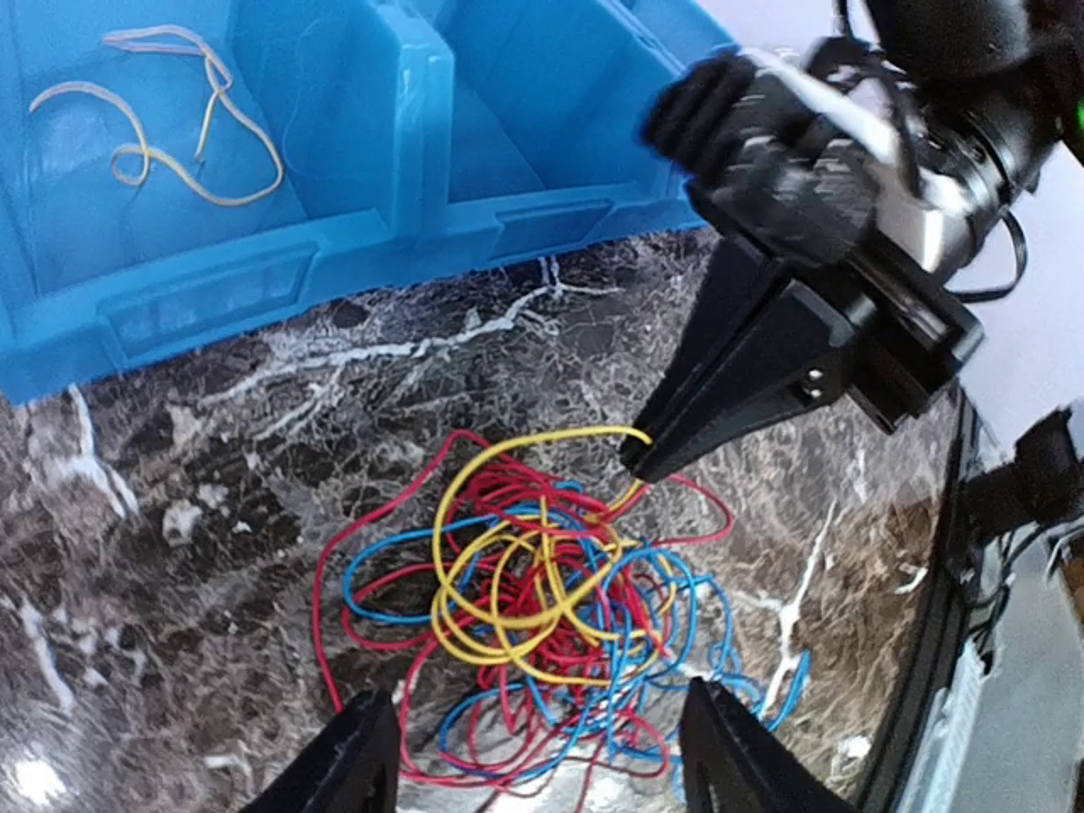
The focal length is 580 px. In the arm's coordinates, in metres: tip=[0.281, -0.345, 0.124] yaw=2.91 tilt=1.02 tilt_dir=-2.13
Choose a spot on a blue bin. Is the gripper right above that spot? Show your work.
Blue bin: pixel (400, 168)
Where the gripper would land: (389, 710)
Gap right in the picture: about -0.034 m
Gap up in the picture: about 0.159 m
Picture right, in the arm's axes = (cos(yaw), sin(yaw)) = (cos(2.91), sin(2.91)) = (-0.973, 0.230)
Picture up, in the arm's axes = (-sin(yaw), cos(yaw)) = (-0.230, -0.973)
Move = gap right * picture right + gap up * picture up = -0.034 * (-0.973, 0.230) + 0.159 * (-0.230, -0.973) = (-0.003, -0.163) m
New position = tip + move = (0.281, -0.345) + (-0.003, -0.163) = (0.278, -0.508) m
Distance to move = sqrt((-0.003)^2 + (-0.163)^2) = 0.163 m
Lined up (within 0.02 m)? 0.163 >= 0.02, so no
